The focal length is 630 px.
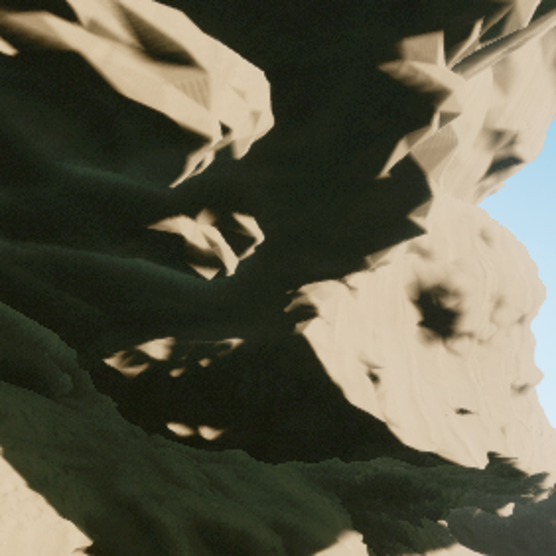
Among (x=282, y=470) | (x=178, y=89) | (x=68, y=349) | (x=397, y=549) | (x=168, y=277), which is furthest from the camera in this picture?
(x=397, y=549)

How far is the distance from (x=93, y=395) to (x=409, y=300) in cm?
1278

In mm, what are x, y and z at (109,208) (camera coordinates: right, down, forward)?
(-4114, -1706, 15366)

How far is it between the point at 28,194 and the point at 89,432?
843cm

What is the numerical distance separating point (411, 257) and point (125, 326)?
34.8ft

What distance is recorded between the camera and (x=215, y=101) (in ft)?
40.3

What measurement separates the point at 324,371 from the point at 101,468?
7.24 meters

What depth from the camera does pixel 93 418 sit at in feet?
70.7

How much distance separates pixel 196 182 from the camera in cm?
1581

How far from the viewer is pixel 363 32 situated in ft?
51.2

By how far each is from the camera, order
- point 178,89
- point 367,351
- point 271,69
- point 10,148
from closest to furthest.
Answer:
point 178,89
point 10,148
point 271,69
point 367,351

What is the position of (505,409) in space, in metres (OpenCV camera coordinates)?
(7.68, 4.43, 21.34)

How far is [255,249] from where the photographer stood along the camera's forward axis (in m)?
17.8

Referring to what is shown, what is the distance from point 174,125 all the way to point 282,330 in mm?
7978

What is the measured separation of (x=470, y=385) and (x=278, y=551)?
8.10 m

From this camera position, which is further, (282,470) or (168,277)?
(282,470)

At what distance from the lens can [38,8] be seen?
11.5m

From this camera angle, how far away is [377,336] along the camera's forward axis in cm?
1900

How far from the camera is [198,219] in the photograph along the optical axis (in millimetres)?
16064

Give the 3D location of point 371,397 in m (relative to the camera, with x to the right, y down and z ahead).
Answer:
(2.49, 3.18, 16.86)

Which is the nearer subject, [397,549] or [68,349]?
[68,349]

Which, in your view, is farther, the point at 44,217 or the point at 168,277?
the point at 168,277

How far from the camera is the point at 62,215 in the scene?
1605 cm
